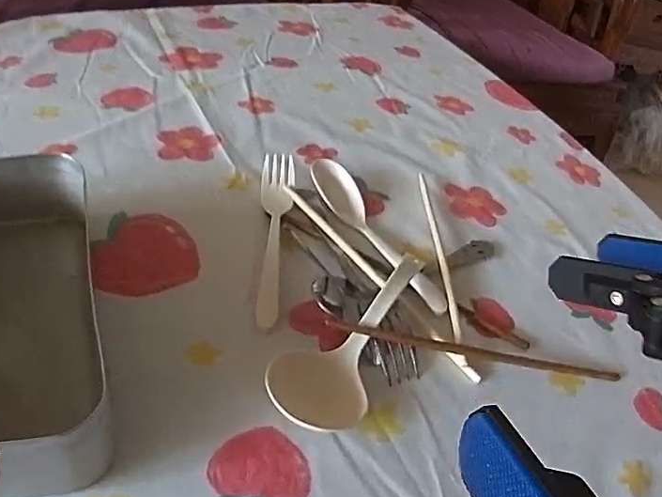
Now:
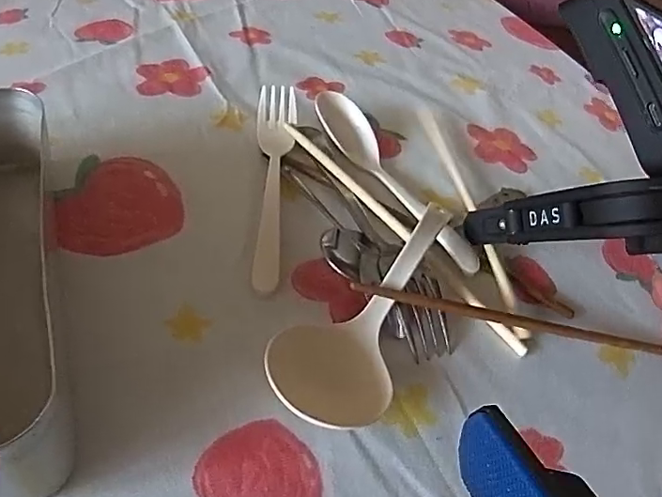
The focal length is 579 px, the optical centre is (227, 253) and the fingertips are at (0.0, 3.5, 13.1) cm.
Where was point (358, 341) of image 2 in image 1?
[341, 365]
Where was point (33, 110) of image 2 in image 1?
[74, 173]
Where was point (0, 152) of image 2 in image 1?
[43, 207]
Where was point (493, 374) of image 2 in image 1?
[454, 394]
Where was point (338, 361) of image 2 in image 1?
[324, 380]
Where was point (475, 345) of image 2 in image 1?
[439, 371]
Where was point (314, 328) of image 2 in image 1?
[305, 354]
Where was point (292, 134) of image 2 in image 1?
[291, 196]
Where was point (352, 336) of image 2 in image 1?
[336, 361]
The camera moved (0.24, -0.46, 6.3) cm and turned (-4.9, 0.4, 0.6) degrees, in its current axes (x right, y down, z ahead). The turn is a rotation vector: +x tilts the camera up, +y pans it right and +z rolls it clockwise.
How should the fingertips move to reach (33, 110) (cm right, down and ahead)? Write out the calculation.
In image 1: (74, 173)
Lens distortion: too large to triangulate
Estimated depth ~ 28.9 cm
Right of the camera ~ -10.3 cm
Down from the camera ~ -7.6 cm
From the fingertips = (right, down, depth) - fingertips = (-10.3, -7.6, 28.9) - (0.0, 3.5, 13.1) = (-10.3, -11.1, 15.8) cm
Between the fingers? no
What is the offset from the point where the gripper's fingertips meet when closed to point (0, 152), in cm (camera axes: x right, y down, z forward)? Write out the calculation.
In image 1: (43, 207)
Lens distortion: too large to triangulate
Estimated depth ~ 31.4 cm
Right of the camera ~ -13.2 cm
Down from the camera ~ -5.8 cm
From the fingertips = (right, down, depth) - fingertips = (-13.2, -5.8, 31.4) - (0.0, 3.5, 13.1) = (-13.2, -9.3, 18.3) cm
Between the fingers? no
